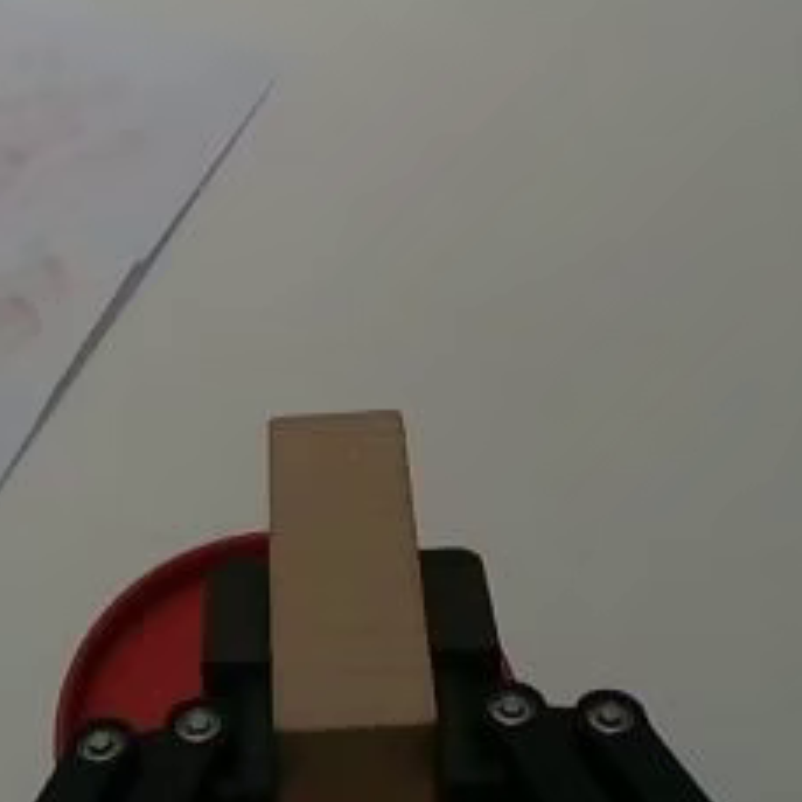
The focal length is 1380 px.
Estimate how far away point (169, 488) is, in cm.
23.8
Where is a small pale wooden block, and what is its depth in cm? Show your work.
Position in the image: (355, 688)
Endpoints: (270, 634), (424, 628)
Size in pixels = √((424 − 270)² + (634 − 628)²) = 154 px
Actual size ≈ 1.8 cm
Depth = focal length × actual size / size in pixels = 1380 × 1.8 / 154 = 16.1 cm
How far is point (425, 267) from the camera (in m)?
0.283
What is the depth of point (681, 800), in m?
0.133
